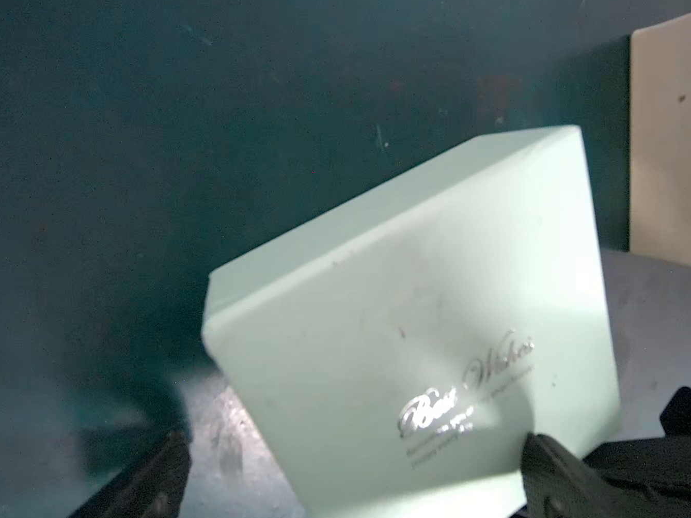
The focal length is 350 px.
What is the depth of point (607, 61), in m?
0.12
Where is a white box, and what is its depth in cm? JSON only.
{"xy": [408, 332], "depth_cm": 7.5}
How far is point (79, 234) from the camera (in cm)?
8.1
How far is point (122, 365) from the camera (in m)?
0.09
